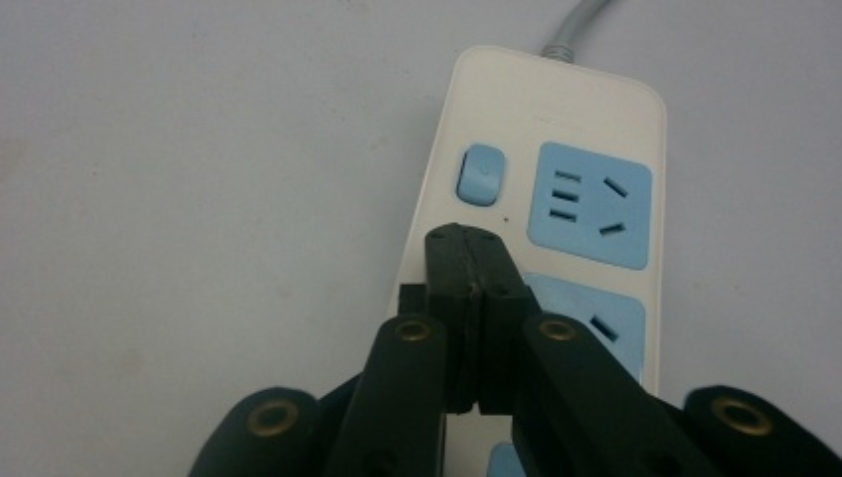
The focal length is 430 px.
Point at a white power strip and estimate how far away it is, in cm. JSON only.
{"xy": [596, 98], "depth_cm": 13.7}
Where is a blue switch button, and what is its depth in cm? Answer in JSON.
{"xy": [481, 173], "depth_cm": 12.2}
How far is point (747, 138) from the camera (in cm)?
17.3
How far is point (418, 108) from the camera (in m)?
0.167
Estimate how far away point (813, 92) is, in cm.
18.3
